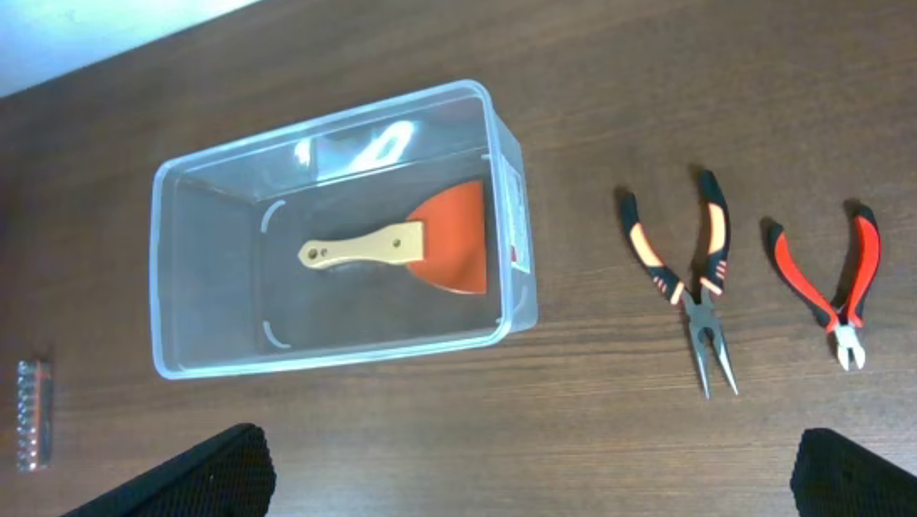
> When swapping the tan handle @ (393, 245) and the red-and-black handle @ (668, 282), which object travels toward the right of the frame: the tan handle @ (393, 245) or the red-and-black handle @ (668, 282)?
The tan handle.
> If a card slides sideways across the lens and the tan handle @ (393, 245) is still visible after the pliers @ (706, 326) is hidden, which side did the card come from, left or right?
Right.
